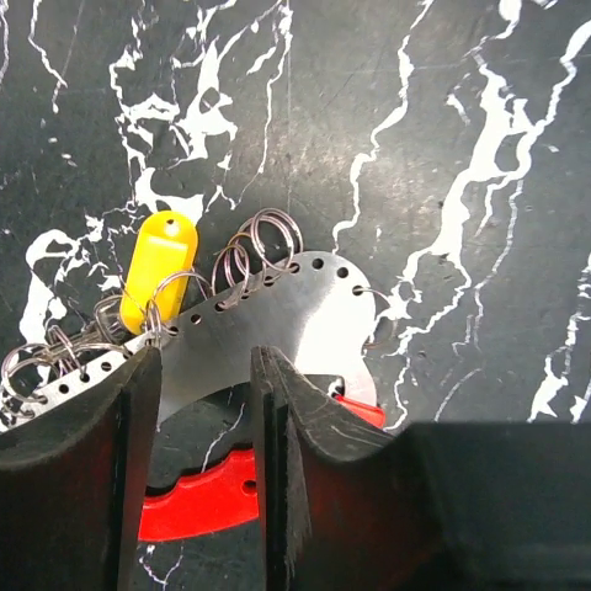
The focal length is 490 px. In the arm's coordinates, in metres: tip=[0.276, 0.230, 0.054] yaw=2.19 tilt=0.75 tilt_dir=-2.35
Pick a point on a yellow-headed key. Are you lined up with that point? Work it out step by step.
Yellow-headed key: pixel (165, 246)
Going straight down, the gripper lands at: (222, 329)
Error right in the image ≈ -0.019 m
Error up in the image ≈ 0.032 m
Image right, in the arm's axes = (cos(yaw), sin(yaw)) = (cos(2.19), sin(2.19)) = (-0.580, 0.814)
Image up, in the arm's axes = (-sin(yaw), cos(yaw)) = (-0.814, -0.580)
Move = error right × image right + error up × image up = -0.019 × (-0.580, 0.814) + 0.032 × (-0.814, -0.580) = (-0.015, -0.034) m
Target = tip + move = (0.276, 0.230) + (-0.015, -0.034) = (0.261, 0.196) m
Distance to move = √((-0.015)² + (-0.034)²) = 0.037 m
Lined up (within 0.02 m)? 0.037 ≥ 0.02, so no
